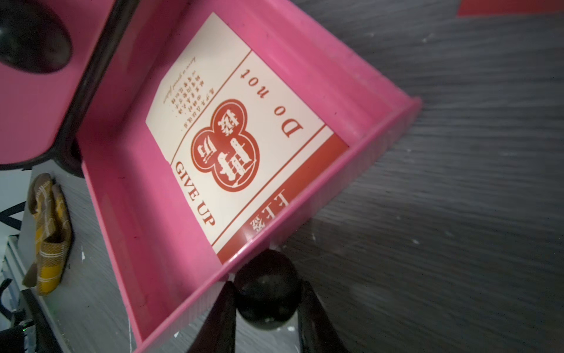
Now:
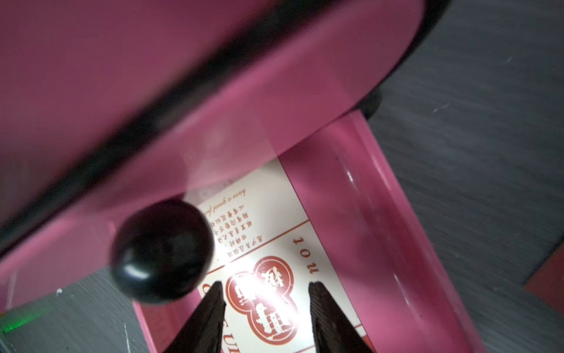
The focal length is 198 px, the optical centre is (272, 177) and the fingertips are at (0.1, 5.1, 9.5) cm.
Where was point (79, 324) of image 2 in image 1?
[95, 281]
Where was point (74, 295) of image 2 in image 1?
[92, 256]
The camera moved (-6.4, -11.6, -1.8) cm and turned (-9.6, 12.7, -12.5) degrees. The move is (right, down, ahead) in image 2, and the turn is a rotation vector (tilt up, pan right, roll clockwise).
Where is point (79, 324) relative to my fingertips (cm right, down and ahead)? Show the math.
In image 1: (95, 281)
Lens distortion: small
Corrected for the turn = (95, 281) rotated by (9.6, -12.7, 12.5) degrees = (-9, 211)
Parallax in y = 211 − 324 = -113 px
Pixels from centre = 211 − 177 = 34 px
Depth = (focal length × move down − pixels from centre × move ahead) / parallax = (198 × (-11.6) − 34 × (-1.8)) / (-113) = (-2296.8 − (-61.2)) / (-113) = -2235.6 / (-113) = 19.8 cm
Right of the camera ≈ -19.4 cm
Down from the camera ≈ 13.8 cm
From the fingertips = (right, down, depth) − fingertips = (-19.4, 13.8, 19.8) − (0.1, 5.1, 9.5) = (-19.5, 8.7, 10.3) cm
Between the fingers? no
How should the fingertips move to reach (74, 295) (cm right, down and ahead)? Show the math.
In image 1: (92, 256)
Lens distortion: small
Corrected for the turn = (92, 256) rotated by (9.6, -12.7, 12.5) degrees = (-13, 182)
Parallax in y = 182 − 295 = -113 px
Pixels from centre = 182 − 177 = 5 px
Depth = (focal length × move down − pixels from centre × move ahead) / parallax = (198 × (-11.6) − 5 × (-1.8)) / (-113) = (-2296.8 − (-9)) / (-113) = -2287.8 / (-113) = 20.2 cm
Right of the camera ≈ -20.3 cm
Down from the camera ≈ 11.2 cm
From the fingertips = (right, down, depth) − fingertips = (-20.3, 11.2, 20.2) − (0.1, 5.1, 9.5) = (-20.4, 6.1, 10.7) cm
Between the fingers? no
